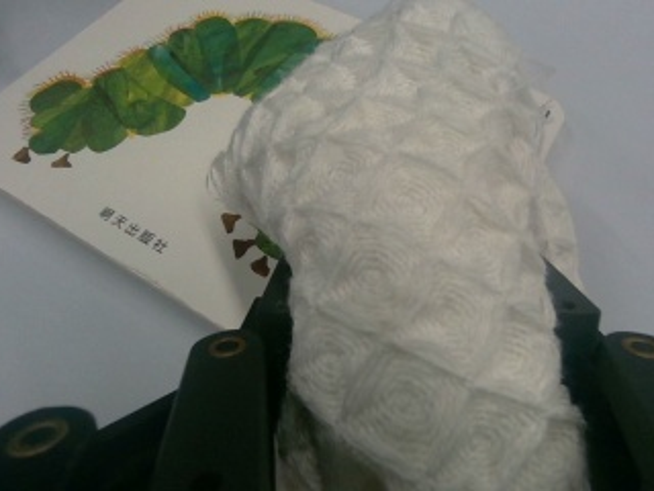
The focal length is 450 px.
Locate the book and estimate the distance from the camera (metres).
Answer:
(127, 174), 0.148 metres

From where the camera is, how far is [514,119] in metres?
0.08

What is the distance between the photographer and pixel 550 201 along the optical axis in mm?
91

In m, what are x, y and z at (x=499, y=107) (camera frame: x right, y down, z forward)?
(0.032, -0.025, 0.079)

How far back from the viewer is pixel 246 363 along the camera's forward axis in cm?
6.9

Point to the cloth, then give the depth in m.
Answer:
[415, 254], 0.064 m

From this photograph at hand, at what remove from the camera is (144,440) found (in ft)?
0.22

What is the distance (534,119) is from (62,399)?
139 mm

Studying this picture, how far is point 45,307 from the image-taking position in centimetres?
14.3

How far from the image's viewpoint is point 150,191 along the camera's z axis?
0.14 m

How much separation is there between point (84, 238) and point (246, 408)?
0.334 feet

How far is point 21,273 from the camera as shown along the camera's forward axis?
0.491 feet

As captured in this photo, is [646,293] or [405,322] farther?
[646,293]

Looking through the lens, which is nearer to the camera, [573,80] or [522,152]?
[522,152]

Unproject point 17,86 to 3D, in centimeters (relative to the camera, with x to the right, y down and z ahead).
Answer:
(-11.1, -5.7, 17.0)

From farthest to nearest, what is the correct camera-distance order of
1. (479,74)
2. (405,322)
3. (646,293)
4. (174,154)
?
(174,154) > (646,293) > (479,74) > (405,322)

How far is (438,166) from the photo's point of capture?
2.75 inches

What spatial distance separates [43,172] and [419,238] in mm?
136

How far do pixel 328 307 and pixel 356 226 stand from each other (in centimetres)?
1.3
